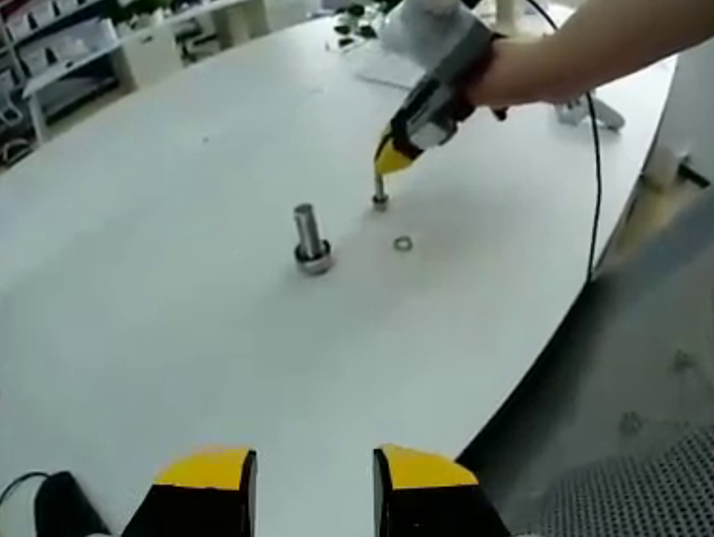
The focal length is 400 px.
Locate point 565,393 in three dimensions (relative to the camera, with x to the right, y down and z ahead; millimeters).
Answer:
(174, 100, 282)

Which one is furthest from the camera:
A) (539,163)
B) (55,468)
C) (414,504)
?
(539,163)

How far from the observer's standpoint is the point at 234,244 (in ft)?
1.379

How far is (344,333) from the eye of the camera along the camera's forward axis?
1.080 ft

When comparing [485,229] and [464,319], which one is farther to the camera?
[485,229]

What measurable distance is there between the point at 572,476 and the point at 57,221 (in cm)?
75.0

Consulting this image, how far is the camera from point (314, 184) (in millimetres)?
483

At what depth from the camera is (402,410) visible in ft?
0.913

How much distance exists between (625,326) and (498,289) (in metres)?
0.137

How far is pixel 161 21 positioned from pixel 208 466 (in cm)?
367.2

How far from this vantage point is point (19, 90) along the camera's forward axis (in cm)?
326.5

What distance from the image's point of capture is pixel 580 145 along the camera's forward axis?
0.518m

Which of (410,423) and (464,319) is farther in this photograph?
(464,319)

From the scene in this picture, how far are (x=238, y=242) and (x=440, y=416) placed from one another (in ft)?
0.917

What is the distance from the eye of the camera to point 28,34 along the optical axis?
3.024 m

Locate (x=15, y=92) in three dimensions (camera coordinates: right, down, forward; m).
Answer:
(-4.221, -2.312, 3.241)

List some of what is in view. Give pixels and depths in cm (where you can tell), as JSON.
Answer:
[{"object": "loose washer", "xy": [406, 247], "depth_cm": 39.3}, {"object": "black cable", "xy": [599, 178]}, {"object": "mesh chair", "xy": [707, 511]}, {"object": "stud", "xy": [311, 236], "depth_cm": 35.4}]

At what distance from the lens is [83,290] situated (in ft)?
1.291
